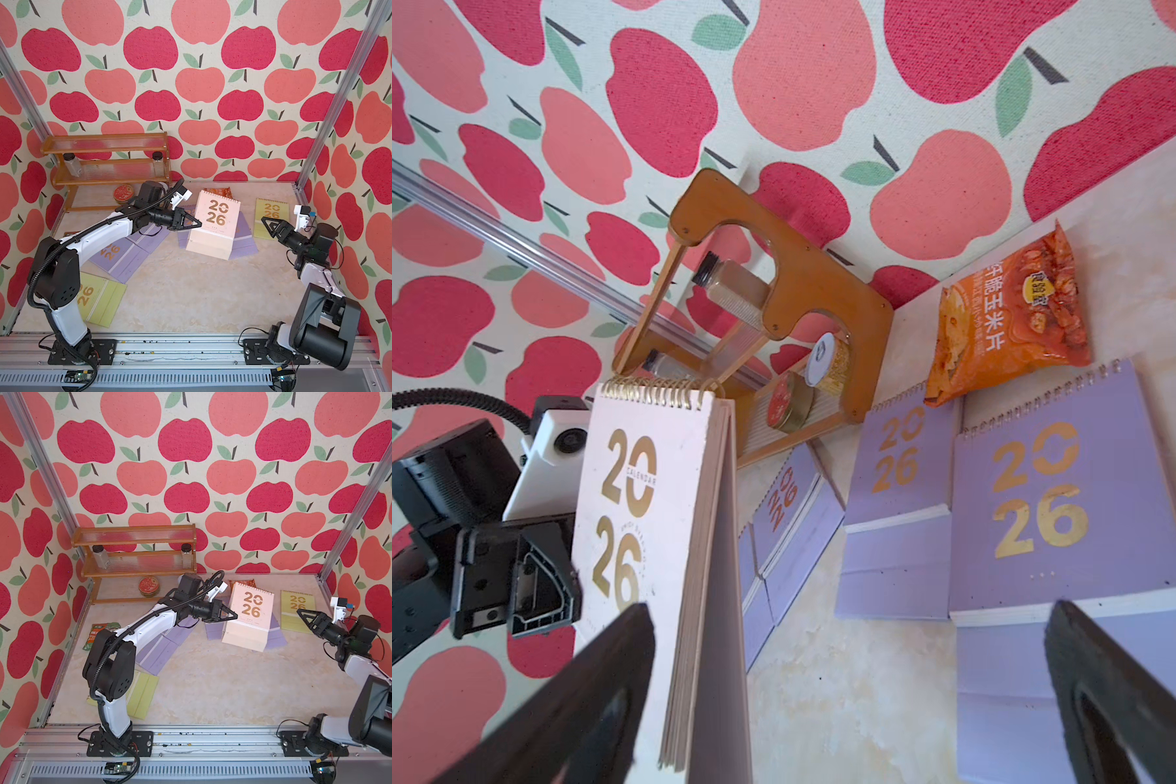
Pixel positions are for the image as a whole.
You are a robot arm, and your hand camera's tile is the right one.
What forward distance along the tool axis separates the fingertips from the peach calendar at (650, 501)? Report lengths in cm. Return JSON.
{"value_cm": 9.0}
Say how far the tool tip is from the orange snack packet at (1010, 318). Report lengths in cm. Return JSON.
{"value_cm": 30.7}
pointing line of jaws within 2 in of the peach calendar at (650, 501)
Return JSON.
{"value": false}
